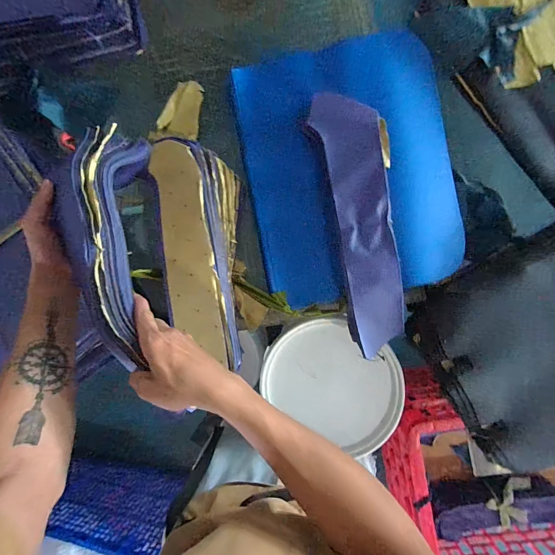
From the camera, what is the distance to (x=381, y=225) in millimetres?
556

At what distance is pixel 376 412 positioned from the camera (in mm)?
684

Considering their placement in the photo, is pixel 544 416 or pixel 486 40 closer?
pixel 544 416

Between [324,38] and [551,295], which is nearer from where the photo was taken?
[551,295]

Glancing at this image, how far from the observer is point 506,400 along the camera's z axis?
21.58 inches

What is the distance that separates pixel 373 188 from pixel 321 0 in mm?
445

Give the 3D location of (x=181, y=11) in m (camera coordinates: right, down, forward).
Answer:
(-0.208, -0.572, 0.694)

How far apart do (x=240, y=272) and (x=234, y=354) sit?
0.553 ft

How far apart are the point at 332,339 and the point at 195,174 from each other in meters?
0.441

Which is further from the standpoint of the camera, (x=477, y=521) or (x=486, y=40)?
(x=477, y=521)

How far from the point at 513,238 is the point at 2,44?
1042 mm

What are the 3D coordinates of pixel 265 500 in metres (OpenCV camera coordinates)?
(-0.015, 0.283, 0.409)

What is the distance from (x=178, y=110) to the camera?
2.201 ft

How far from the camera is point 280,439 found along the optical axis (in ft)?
1.068

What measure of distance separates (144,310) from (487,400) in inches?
22.43

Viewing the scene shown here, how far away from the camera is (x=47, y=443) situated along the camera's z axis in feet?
1.131

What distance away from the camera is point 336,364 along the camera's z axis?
71.2 cm

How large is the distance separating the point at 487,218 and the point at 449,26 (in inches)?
16.02

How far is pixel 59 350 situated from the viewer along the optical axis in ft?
1.318

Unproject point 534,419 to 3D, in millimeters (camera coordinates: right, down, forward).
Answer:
(433, 239, 544)

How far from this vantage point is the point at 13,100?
660 millimetres

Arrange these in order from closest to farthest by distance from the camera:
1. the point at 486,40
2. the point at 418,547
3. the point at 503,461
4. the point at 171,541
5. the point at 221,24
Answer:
1. the point at 418,547
2. the point at 171,541
3. the point at 503,461
4. the point at 486,40
5. the point at 221,24

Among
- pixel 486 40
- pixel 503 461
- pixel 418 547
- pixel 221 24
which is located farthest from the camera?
pixel 221 24
